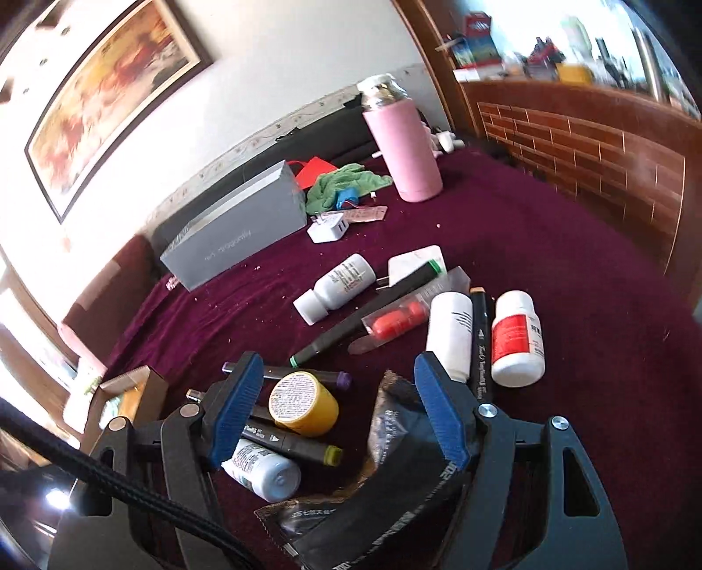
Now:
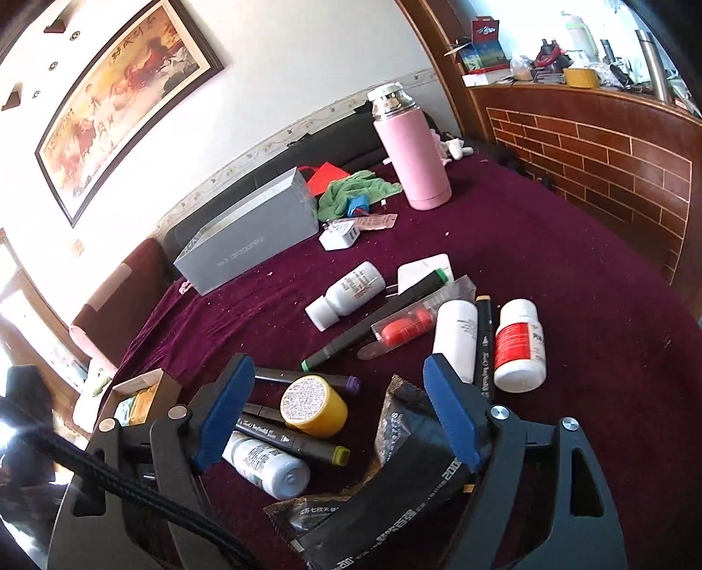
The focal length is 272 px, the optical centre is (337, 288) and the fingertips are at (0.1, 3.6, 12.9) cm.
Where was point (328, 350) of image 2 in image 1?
[317, 345]
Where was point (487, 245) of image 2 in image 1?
[479, 238]
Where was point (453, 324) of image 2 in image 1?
[447, 316]
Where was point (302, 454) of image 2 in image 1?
[293, 455]
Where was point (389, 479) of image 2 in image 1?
[384, 480]
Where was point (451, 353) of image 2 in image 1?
[446, 346]
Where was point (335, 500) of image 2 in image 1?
[329, 502]
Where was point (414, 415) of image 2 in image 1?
[409, 412]
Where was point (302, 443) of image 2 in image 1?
[291, 443]
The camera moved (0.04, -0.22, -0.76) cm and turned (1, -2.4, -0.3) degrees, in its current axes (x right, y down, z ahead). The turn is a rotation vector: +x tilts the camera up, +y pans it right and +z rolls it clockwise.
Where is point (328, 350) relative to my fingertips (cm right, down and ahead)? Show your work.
Same point in image 1: (317, 345)
Lens distortion: small
With the camera's turn undone = (317, 345) rotated by (-1, 2.4, 0.3) degrees = (328, 350)
Shift in x = 328 - 328 = 0 px, too small to triangulate
Depth by eye ~ 22.6 cm
Right of the camera ~ -0.7 cm
Down from the camera ~ 5.3 cm
From the fingertips = (right, down, depth) - fingertips = (-0.7, 5.3, 22.6) - (0.1, 3.6, 12.9) = (-0.8, 1.7, 9.7) cm
If I closed now, would that point be between the fingertips? no
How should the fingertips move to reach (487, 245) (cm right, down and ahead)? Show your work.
Same point in image 1: (479, 238)
Lens distortion: too large to triangulate
Depth by eye ~ 24.6 cm
Right of the camera ~ 15.5 cm
Down from the camera ~ -4.4 cm
From the fingertips = (right, down, depth) - fingertips = (15.5, -4.4, 24.6) - (0.1, 3.6, 12.9) = (15.4, -8.0, 11.7) cm
If I closed now, would that point be between the fingertips? no
